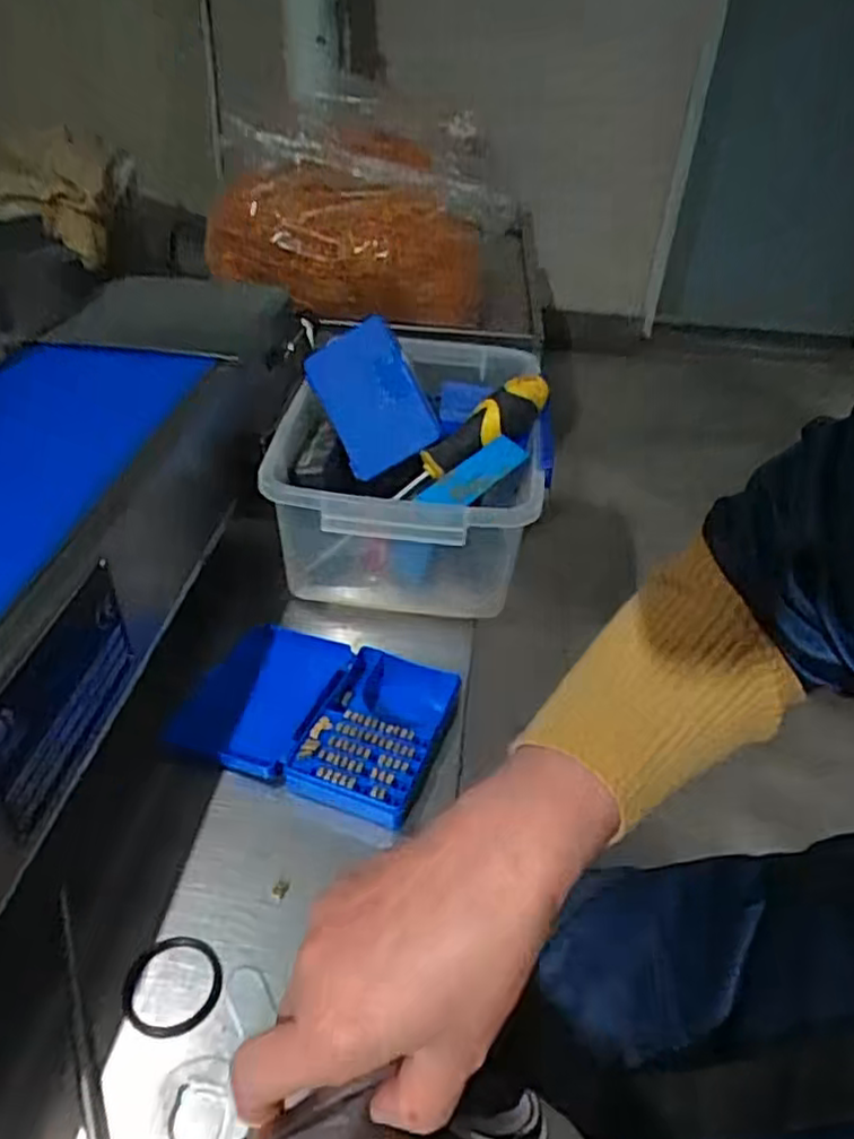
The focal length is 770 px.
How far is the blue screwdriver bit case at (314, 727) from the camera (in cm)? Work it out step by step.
Endpoints: (204, 675), (436, 758)
True size ≈ 14.4 cm
Size in pixels = sqrt((436 - 204)^2 + (758 - 675)^2) = 246 px
Distance from the camera = focal length * true size / size in pixels = 770 * 14.4 / 246 = 45.1 cm
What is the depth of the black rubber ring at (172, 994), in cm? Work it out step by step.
Endpoints: (170, 937), (170, 1038)
True size ≈ 4.4 cm
Size in pixels = 1038 - 937 = 101 px
Distance from the camera = focal length * true size / size in pixels = 770 * 4.4 / 101 = 33.5 cm
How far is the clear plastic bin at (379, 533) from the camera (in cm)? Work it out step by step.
Endpoints: (257, 479), (545, 479)
True size ≈ 22.1 cm
Size in pixels = 545 - 257 = 288 px
Distance from the camera = focal length * true size / size in pixels = 770 * 22.1 / 288 = 59.1 cm
